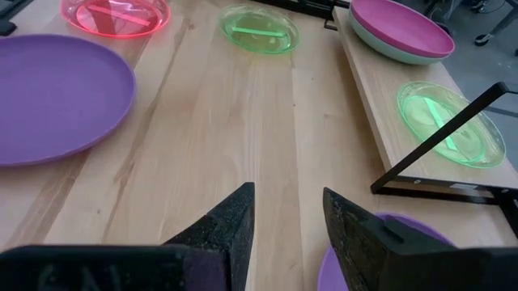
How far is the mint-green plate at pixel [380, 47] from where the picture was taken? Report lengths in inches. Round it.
17 inches
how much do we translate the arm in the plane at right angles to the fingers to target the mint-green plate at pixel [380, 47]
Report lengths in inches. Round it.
7 inches right, then 2 inches up
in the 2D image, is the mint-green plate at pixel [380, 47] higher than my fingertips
yes
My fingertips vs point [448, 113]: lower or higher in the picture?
lower
